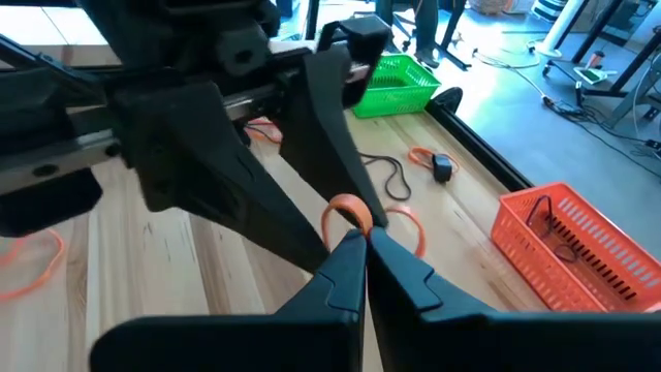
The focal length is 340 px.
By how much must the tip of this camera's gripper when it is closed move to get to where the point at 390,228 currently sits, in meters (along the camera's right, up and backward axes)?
(0.050, -0.030, -0.271)

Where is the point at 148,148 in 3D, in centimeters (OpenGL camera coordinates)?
(-6.3, 1.3, -11.0)

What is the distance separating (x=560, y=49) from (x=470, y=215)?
13.145 ft

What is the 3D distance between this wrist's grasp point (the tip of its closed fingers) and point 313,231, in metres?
0.021

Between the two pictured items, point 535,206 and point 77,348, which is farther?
point 535,206

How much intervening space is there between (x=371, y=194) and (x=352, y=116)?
414mm

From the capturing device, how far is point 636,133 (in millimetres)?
2554

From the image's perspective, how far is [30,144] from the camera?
4.05 inches

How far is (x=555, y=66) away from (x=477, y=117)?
1520 millimetres

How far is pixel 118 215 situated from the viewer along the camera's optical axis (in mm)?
331

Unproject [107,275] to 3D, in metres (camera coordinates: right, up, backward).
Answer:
(-0.199, -0.077, -0.287)

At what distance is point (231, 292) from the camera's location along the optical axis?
0.967ft

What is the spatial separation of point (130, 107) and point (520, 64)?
3.810 m

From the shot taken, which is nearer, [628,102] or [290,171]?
[290,171]

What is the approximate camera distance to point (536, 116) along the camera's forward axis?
100.11 inches

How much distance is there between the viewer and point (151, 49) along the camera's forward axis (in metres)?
0.123

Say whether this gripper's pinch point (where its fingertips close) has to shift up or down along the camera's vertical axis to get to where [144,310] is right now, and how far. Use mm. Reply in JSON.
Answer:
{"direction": "down", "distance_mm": 84}

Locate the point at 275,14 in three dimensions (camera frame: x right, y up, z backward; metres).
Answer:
(-0.027, 0.074, -0.145)

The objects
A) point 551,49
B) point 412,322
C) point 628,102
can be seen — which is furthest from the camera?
point 551,49

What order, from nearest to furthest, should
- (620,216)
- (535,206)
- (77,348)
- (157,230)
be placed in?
(77,348) < (157,230) < (535,206) < (620,216)

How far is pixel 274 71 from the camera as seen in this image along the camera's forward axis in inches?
5.89

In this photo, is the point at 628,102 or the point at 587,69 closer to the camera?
the point at 628,102

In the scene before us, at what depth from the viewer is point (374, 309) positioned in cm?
8.7

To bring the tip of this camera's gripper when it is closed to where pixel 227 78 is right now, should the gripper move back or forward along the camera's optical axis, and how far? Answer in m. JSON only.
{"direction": "forward", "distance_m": 0.027}

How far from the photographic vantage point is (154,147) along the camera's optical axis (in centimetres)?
11.2

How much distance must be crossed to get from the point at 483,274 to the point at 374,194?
0.916ft

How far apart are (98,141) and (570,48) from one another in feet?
14.180
